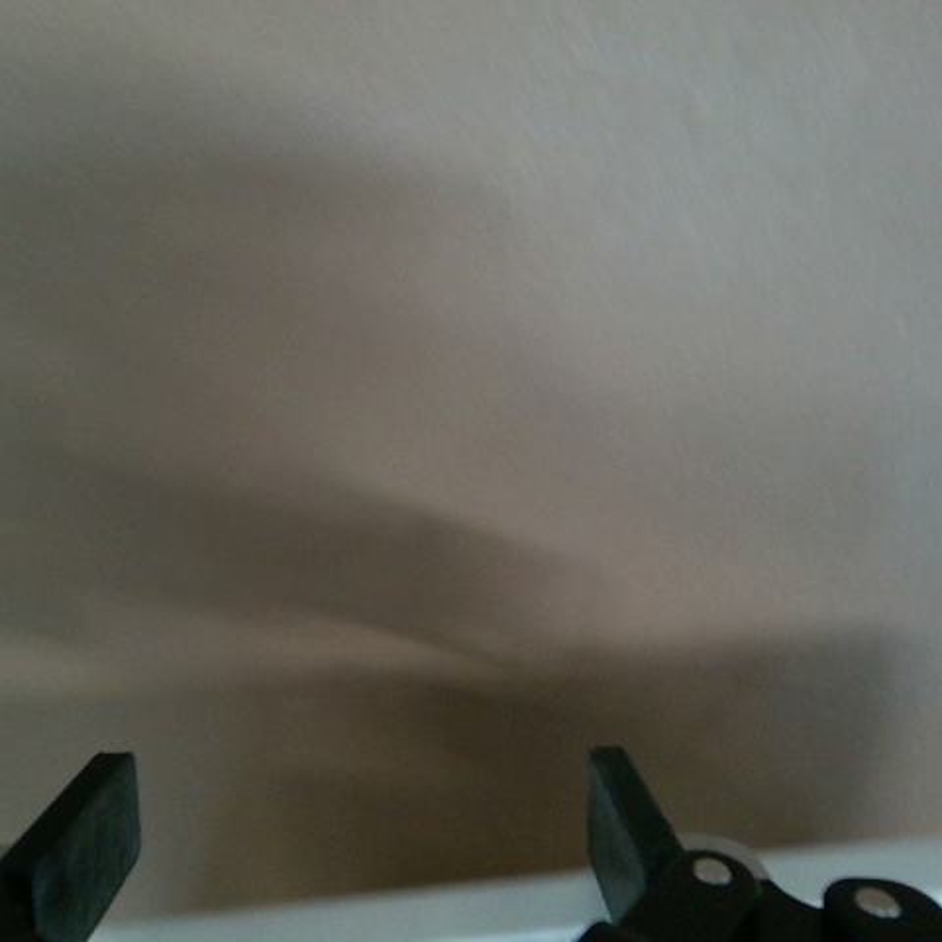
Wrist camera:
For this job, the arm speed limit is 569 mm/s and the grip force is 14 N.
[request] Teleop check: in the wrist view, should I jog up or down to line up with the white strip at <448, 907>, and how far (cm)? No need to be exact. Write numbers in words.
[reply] down six centimetres
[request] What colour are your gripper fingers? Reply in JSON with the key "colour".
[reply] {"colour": "black"}
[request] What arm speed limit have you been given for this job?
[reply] 569 mm/s
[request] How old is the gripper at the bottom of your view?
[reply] I can't tell the gripper's age from a photo.
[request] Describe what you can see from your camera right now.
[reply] Most of my view is a plain, greyish-beige surface with soft, blurry shadows across it. A pale strip runs along the bottom edge, and my two dark gripper fingers show at the lower left and lower right. I don't see anything held between the fingers.
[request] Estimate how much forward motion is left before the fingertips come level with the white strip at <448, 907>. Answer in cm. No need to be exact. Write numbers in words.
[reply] four centimetres
